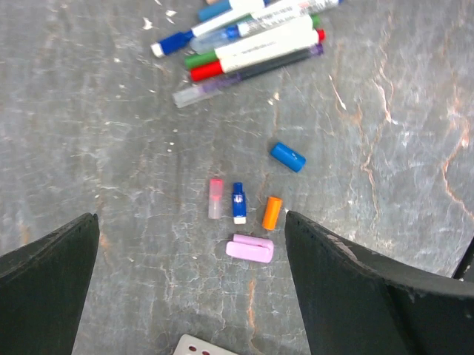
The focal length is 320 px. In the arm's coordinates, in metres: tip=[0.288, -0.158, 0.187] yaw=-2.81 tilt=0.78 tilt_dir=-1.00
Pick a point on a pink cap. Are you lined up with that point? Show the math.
Pink cap: at (249, 248)
Going straight down, the gripper lands at: (232, 174)
Gap right in the image ≈ 0.019 m
Gap up in the image ≈ -0.069 m
Image right, in the arm's axes = (cos(yaw), sin(yaw)) = (cos(-2.81), sin(-2.81)) = (-0.946, -0.326)
Image up, in the arm's axes = (-sin(yaw), cos(yaw)) = (0.326, -0.946)
Move = gap right · image right + gap up · image up = 0.019 · (-0.946, -0.326) + (-0.069) · (0.326, -0.946) = (-0.040, 0.059) m
Target = tip + move = (0.288, -0.158) + (-0.040, 0.059) = (0.248, -0.099) m
Distance to move = √((-0.040)² + 0.059²) = 0.071 m
Lined up (within 0.02 m)? 0.071 ≥ 0.02, so no
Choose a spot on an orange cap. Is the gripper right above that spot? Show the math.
Orange cap: at (273, 207)
Going straight down, the gripper lands at: (232, 174)
Gap right in the image ≈ 0.041 m
Gap up in the image ≈ -0.030 m
Image right, in the arm's axes = (cos(yaw), sin(yaw)) = (cos(-2.81), sin(-2.81)) = (-0.946, -0.326)
Image up, in the arm's axes = (-sin(yaw), cos(yaw)) = (0.326, -0.946)
Move = gap right · image right + gap up · image up = 0.041 · (-0.946, -0.326) + (-0.030) · (0.326, -0.946) = (-0.049, 0.015) m
Target = tip + move = (0.288, -0.158) + (-0.049, 0.015) = (0.239, -0.143) m
Distance to move = √((-0.049)² + 0.015²) = 0.051 m
Lined up (within 0.02 m)? 0.051 ≥ 0.02, so no
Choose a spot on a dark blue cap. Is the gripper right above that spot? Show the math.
Dark blue cap: at (282, 153)
Going straight down, the gripper lands at: (232, 174)
Gap right in the image ≈ 0.047 m
Gap up in the image ≈ 0.022 m
Image right, in the arm's axes = (cos(yaw), sin(yaw)) = (cos(-2.81), sin(-2.81)) = (-0.946, -0.326)
Image up, in the arm's axes = (-sin(yaw), cos(yaw)) = (0.326, -0.946)
Move = gap right · image right + gap up · image up = 0.047 · (-0.946, -0.326) + 0.022 · (0.326, -0.946) = (-0.037, -0.036) m
Target = tip + move = (0.288, -0.158) + (-0.037, -0.036) = (0.251, -0.194) m
Distance to move = √((-0.037)² + (-0.036)²) = 0.052 m
Lined up (within 0.02 m)? 0.052 ≥ 0.02, so no
